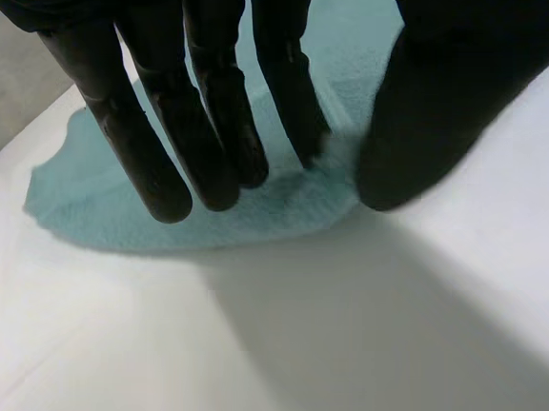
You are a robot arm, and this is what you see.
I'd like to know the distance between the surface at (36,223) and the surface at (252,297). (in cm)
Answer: 30.4 centimetres.
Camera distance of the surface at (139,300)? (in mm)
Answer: 217 millimetres.
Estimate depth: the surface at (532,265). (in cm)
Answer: 13.3 centimetres.
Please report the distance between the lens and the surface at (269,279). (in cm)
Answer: 17.9 centimetres.
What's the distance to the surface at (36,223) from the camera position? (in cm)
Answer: 37.4 centimetres.
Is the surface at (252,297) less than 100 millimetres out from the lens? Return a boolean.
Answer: False
